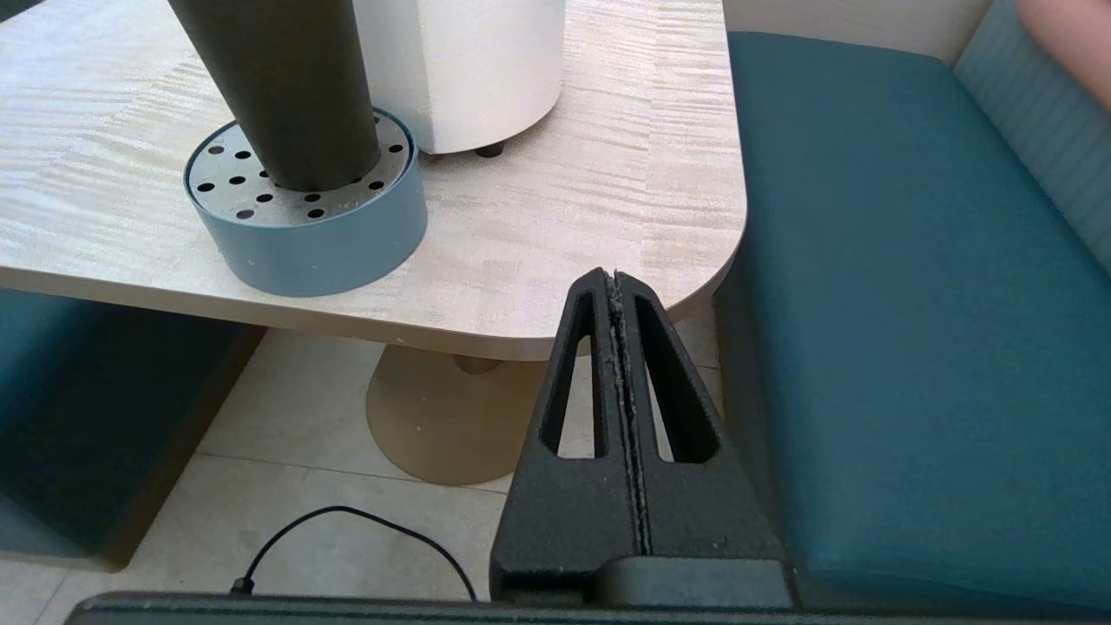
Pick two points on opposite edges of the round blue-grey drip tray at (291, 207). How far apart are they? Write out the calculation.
Physical span ~ 11.1 cm
Endpoints: (200, 215), (423, 196)
Span in pixels = sqrt((423 - 200)**2 + (215 - 196)**2) = 224 px
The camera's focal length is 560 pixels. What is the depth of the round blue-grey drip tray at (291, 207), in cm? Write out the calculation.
Depth = focal length * physical span / span in pixels = 560 * 11.1 / 224 = 27.8 cm
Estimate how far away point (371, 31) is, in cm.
31.2
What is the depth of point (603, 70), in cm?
48.5
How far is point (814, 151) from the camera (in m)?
0.939
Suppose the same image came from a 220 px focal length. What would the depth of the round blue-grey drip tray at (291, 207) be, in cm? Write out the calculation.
Depth = focal length * physical span / span in pixels = 220 * 11.1 / 224 = 10.9 cm
